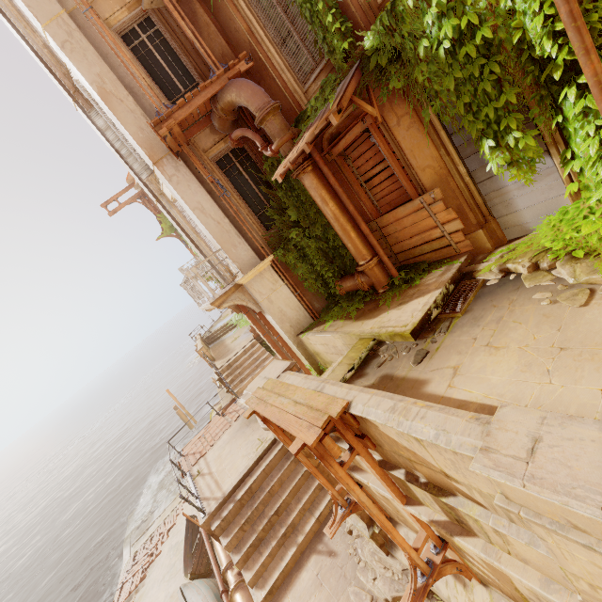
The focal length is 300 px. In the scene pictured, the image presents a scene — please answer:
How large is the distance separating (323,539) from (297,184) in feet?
29.7

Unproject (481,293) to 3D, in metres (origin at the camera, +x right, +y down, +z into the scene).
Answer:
(3.26, -0.13, 5.45)

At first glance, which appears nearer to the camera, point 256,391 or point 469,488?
point 469,488

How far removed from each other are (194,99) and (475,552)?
29.9ft

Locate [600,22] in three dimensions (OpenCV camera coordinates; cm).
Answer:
(360, -336, 362)

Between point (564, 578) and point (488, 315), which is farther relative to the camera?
point (488, 315)

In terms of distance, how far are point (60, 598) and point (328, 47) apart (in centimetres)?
3948

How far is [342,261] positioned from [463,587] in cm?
699

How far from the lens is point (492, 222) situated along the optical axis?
242 inches

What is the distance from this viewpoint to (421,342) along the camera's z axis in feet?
17.6

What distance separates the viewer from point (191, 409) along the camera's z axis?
43344 mm

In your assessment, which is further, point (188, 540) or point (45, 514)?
point (45, 514)

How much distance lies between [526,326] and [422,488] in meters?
2.65

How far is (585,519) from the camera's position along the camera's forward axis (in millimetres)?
1576

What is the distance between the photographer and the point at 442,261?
23.2 ft

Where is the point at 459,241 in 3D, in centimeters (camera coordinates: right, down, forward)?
(349, -132, 663)

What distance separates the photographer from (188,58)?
818 centimetres

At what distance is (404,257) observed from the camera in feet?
25.6

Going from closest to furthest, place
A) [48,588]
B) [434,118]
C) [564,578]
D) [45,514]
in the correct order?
1. [564,578]
2. [434,118]
3. [48,588]
4. [45,514]

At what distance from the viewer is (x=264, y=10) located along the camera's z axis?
256 inches

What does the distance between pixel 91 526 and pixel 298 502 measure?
3728 centimetres

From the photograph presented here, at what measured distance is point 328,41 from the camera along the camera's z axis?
566 centimetres

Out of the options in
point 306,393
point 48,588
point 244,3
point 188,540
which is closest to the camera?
point 306,393
